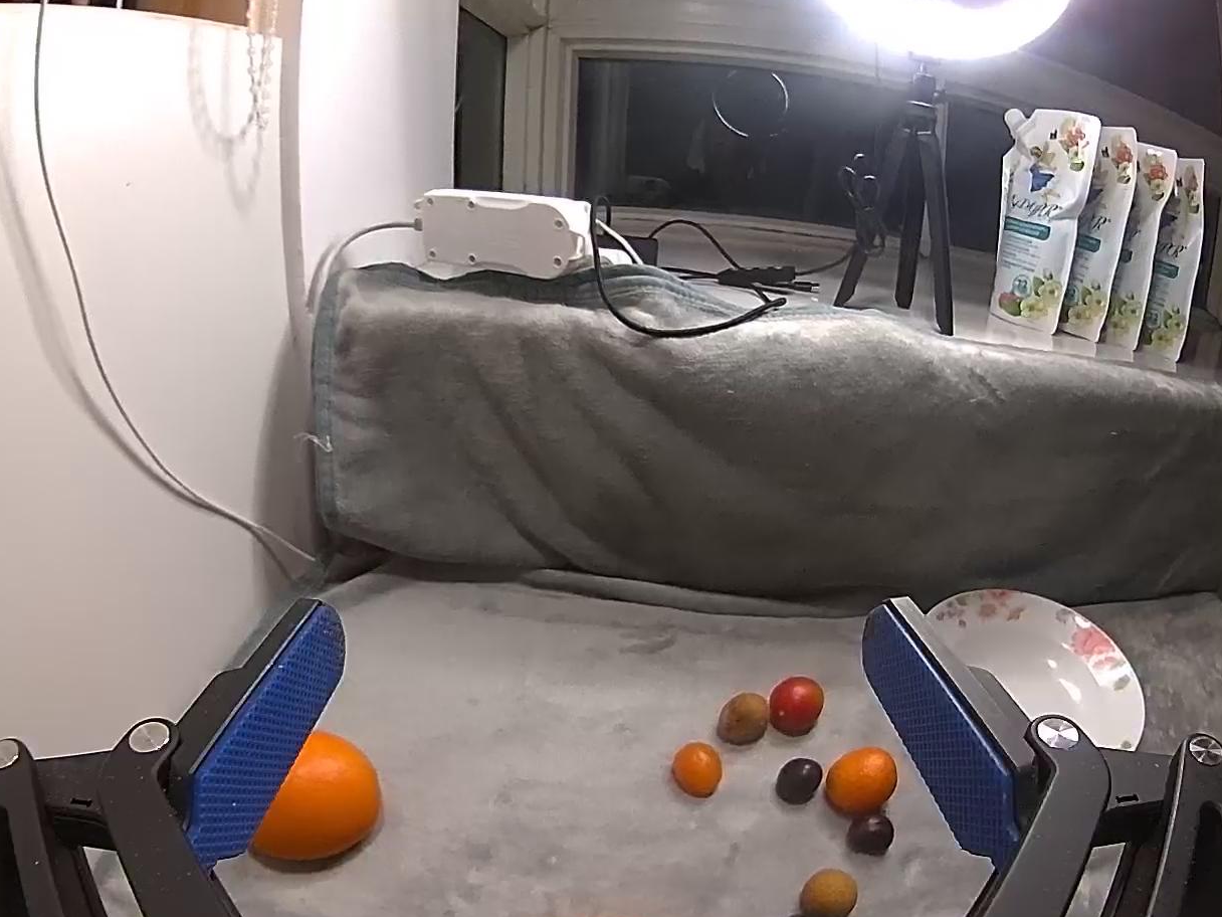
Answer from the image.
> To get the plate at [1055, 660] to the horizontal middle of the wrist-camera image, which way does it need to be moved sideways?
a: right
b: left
b
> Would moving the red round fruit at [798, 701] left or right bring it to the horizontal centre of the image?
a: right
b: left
b
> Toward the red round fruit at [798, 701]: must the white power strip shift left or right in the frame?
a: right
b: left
a
